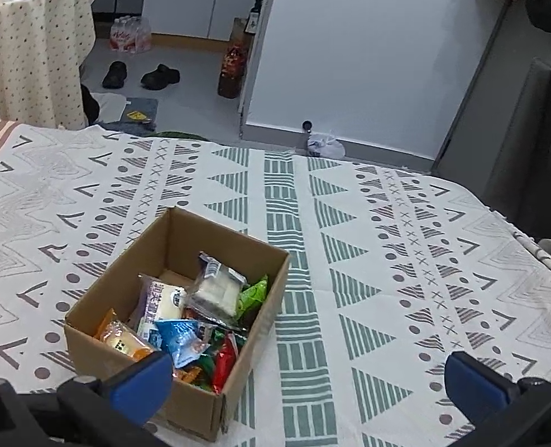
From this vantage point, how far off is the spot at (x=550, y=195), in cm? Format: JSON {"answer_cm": 77}
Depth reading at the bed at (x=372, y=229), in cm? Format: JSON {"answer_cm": 68}
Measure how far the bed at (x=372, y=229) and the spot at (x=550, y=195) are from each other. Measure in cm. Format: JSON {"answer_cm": 46}
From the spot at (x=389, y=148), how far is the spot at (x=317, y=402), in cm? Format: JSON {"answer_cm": 162}
